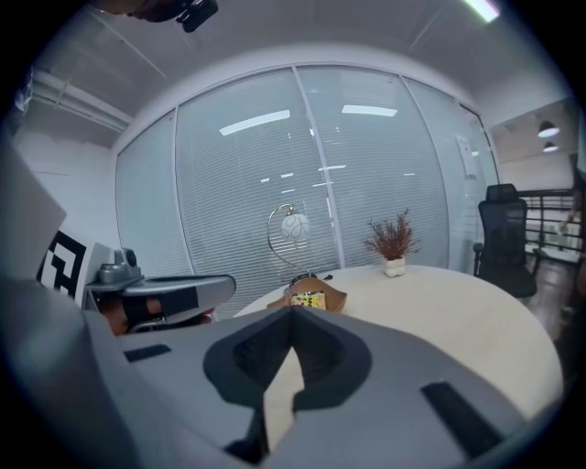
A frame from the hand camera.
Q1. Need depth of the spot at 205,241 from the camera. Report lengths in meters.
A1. 0.873 m

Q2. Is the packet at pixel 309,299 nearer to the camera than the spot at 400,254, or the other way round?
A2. the packet at pixel 309,299

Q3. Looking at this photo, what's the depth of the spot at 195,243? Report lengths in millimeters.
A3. 876 mm

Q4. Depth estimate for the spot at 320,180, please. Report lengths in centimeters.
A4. 81.5 cm

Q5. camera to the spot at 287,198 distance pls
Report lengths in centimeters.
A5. 83.3 cm

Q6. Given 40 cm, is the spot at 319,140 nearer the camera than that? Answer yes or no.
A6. no

